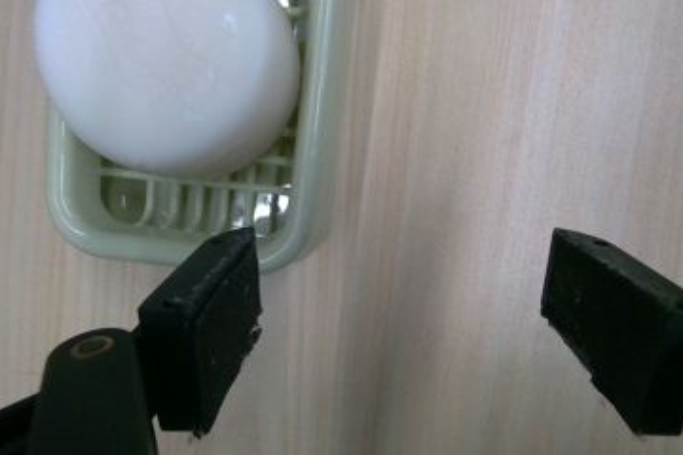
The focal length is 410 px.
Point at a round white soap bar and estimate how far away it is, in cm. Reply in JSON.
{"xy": [169, 71], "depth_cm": 10.1}
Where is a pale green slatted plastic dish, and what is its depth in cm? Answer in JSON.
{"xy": [133, 215], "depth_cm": 14.3}
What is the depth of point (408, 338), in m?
0.158
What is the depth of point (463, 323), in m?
0.156
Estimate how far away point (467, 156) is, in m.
0.151
